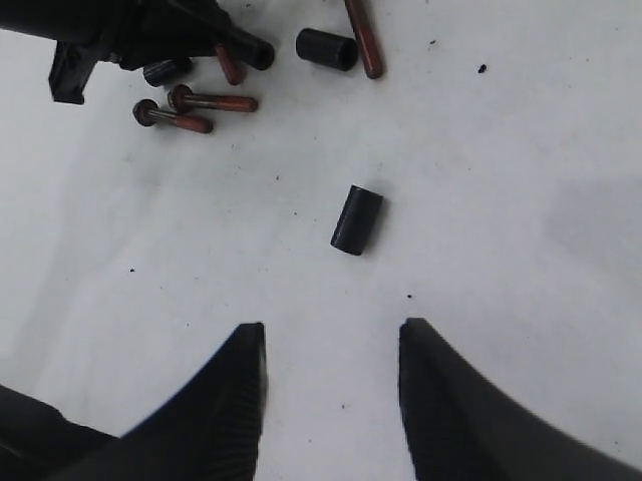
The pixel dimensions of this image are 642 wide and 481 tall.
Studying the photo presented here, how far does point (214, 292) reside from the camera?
32.6cm

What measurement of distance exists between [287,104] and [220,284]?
125 mm

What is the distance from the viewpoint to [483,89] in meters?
0.242

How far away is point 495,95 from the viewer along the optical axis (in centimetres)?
23.8

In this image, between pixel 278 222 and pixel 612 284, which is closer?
pixel 612 284

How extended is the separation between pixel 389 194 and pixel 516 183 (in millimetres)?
64

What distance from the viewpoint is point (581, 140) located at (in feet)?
0.704

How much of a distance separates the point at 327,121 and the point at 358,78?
0.030m

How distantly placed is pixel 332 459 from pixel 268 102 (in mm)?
216

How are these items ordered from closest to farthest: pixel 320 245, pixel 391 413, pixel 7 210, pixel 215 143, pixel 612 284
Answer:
pixel 612 284 → pixel 391 413 → pixel 320 245 → pixel 215 143 → pixel 7 210

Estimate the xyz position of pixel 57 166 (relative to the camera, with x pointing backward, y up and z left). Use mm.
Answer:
(-455, 49, 247)

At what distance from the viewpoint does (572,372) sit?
20.6cm

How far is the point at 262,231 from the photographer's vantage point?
0.309 m

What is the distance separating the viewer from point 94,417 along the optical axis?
1.242 feet

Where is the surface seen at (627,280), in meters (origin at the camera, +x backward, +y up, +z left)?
(-0.199, -0.024, -0.121)

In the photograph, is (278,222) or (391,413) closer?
(391,413)

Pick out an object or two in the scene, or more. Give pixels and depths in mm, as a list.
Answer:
- sleeve (357, 219): 254 mm

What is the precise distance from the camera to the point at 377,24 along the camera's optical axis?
28.1 cm
